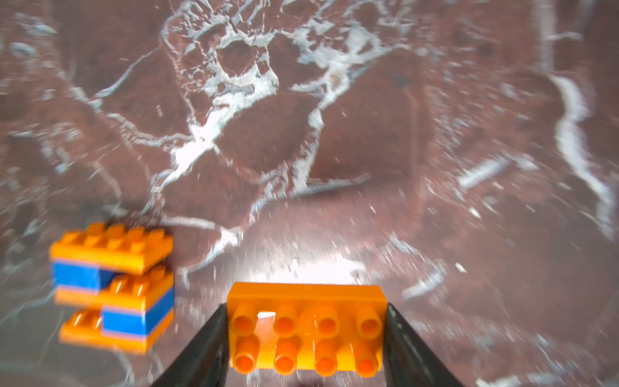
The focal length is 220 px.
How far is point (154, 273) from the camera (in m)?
0.166
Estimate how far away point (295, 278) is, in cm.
17.2
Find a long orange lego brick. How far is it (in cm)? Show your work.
Position in the image: (295, 327)
Opposite edges: (229, 328), (383, 331)
Size in the image = √((383 − 229)² + (331 − 328)²) = 154 px
Physical size ≈ 5.9 cm
Distance = focal length × physical size ÷ size in the image = 220 × 5.9 ÷ 154 = 8.4 cm
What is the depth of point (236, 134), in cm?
15.5
